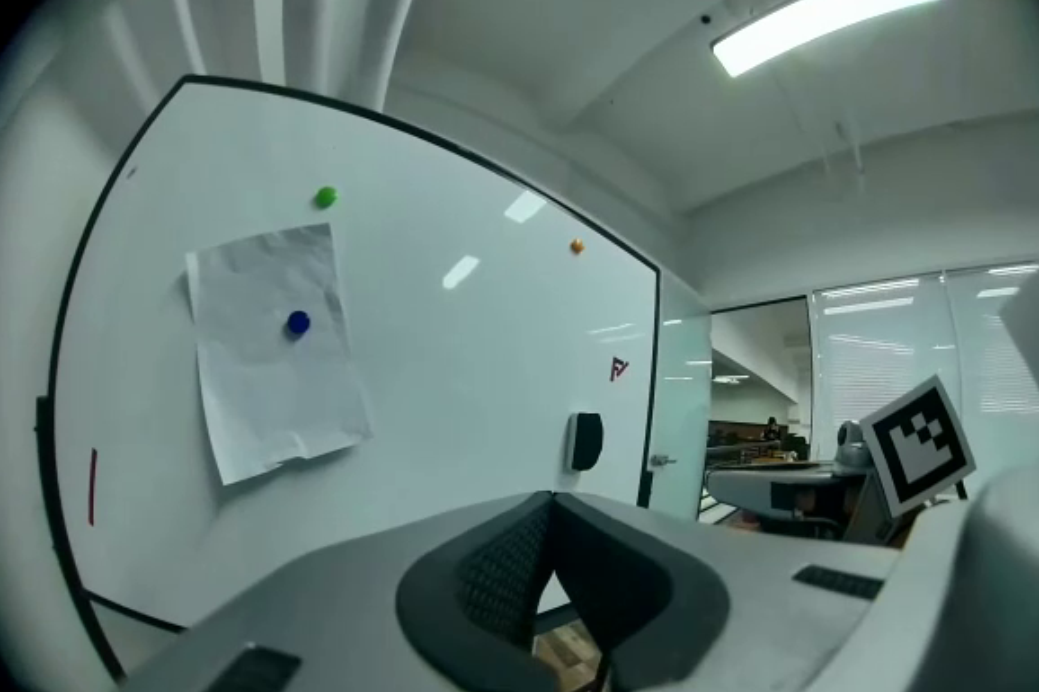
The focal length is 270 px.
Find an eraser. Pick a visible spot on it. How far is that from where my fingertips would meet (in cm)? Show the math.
Where the fingertips would meet: pixel (570, 486), depth ≈ 11.0 cm
Eraser: pixel (585, 439), depth ≈ 52.0 cm
Forward = object depth - fingertip depth = 52.0 - 11.0 = 41.0 cm
Right of the fingertips ≈ 5.7 cm
Down from the fingertips ≈ 10.0 cm
Distance = √(forward² + right² + down²) = √(41.0² + 5.7² + 10.0²) = 42.6 cm
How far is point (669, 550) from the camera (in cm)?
6.2
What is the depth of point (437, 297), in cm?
39.4
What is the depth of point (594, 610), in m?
0.074
